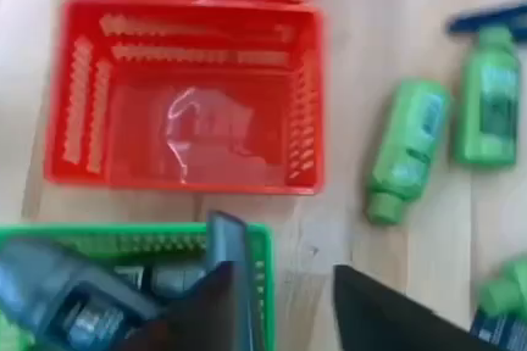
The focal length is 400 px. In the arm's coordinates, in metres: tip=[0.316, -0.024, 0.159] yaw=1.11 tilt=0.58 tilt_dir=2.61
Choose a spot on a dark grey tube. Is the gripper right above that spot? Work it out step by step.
Dark grey tube: pixel (56, 297)
Spot straight below the gripper: (259, 290)
Error right in the image: about -0.099 m
Error up in the image: about -0.003 m
Image right, in the arm's axes = (cos(yaw), sin(yaw)) = (cos(1.11), sin(1.11)) = (0.445, 0.896)
Image up, in the arm's axes = (-sin(yaw), cos(yaw)) = (-0.896, 0.445)
Move = error right * image right + error up * image up = -0.099 * (0.445, 0.896) + (-0.003) * (-0.896, 0.445) = (-0.041, -0.090) m
Goal = tip + move = (0.316, -0.024) + (-0.041, -0.090) = (0.275, -0.114) m
Distance to move = sqrt((-0.041)^2 + (-0.090)^2) = 0.099 m
Lined up (within 0.02 m)? 0.099 >= 0.02, so no
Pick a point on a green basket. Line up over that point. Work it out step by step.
Green basket: pixel (264, 249)
Spot straight below the gripper: (259, 290)
Error right in the image: about 0.002 m
Error up in the image: about 0.022 m
Image right, in the arm's axes = (cos(yaw), sin(yaw)) = (cos(1.11), sin(1.11)) = (0.445, 0.896)
Image up, in the arm's axes = (-sin(yaw), cos(yaw)) = (-0.896, 0.445)
Move = error right * image right + error up * image up = 0.002 * (0.445, 0.896) + 0.022 * (-0.896, 0.445) = (-0.019, 0.012) m
Goal = tip + move = (0.316, -0.024) + (-0.019, 0.012) = (0.297, -0.012) m
Distance to move = sqrt((-0.019)^2 + 0.012^2) = 0.022 m
Lined up to begin with (within 0.02 m)? 0.022 >= 0.02, so no
